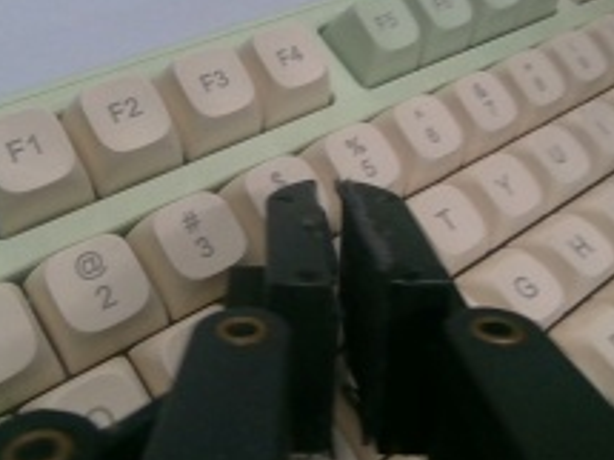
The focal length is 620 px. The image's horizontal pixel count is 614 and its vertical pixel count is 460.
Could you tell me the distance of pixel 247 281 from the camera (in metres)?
0.09

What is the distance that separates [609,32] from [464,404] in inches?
5.53

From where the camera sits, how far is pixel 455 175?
13.5 centimetres

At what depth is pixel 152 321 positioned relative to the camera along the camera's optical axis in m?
0.10

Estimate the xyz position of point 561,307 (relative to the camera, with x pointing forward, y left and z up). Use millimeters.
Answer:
(125, -50, -15)

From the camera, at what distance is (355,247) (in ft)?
0.29

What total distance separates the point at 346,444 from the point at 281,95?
6.8cm

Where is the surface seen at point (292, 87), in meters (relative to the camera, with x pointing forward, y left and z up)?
(0.126, 0.003, 0.029)

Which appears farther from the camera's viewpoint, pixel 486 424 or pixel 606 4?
pixel 606 4

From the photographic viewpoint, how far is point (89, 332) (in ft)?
0.30

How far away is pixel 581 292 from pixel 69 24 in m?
0.15

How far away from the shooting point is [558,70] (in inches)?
6.21

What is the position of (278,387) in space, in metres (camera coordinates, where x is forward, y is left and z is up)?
(0.061, 0.003, -0.015)

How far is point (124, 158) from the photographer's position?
0.353 ft

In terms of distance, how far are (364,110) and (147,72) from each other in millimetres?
48

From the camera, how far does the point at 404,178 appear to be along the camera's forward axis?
0.427 feet

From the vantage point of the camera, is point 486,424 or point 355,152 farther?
point 355,152

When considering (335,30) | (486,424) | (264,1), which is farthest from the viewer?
(264,1)

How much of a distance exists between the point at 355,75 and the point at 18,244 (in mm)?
82

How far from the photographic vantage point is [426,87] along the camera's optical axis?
5.84 inches

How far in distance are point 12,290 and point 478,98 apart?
0.10 metres

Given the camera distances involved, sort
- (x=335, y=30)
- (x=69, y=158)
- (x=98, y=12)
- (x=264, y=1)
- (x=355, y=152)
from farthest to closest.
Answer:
(x=264, y=1) > (x=98, y=12) > (x=335, y=30) > (x=355, y=152) > (x=69, y=158)

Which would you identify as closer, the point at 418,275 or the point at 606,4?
the point at 418,275
